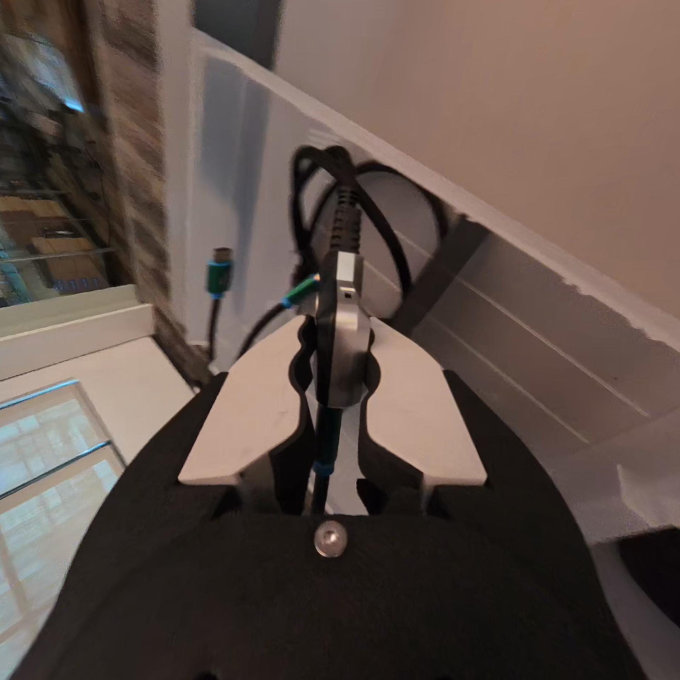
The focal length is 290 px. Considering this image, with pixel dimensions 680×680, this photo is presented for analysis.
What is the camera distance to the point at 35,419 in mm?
2271

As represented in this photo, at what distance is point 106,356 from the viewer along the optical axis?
2749 millimetres

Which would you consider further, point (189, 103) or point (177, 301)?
point (177, 301)

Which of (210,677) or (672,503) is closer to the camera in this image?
(210,677)

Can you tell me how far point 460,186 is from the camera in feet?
0.574

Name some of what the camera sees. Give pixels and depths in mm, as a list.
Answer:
- switch [340, 331]: 97 mm
- bin [515, 294]: 177 mm

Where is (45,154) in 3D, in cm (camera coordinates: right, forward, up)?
(-232.9, 225.9, 146.8)

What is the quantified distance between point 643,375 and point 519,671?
182 millimetres

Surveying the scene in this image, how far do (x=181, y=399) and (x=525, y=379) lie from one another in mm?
3053

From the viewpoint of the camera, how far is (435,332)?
219 mm

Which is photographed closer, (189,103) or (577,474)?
(577,474)

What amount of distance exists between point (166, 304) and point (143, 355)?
711 mm

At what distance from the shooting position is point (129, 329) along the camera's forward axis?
2.845 metres

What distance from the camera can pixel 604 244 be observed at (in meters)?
0.145

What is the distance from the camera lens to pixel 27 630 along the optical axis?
158.7cm

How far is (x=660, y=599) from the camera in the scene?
0.546ft

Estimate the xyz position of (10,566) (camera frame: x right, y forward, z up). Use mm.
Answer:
(-1992, 1724, -1367)

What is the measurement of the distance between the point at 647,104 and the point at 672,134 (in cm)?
1.7
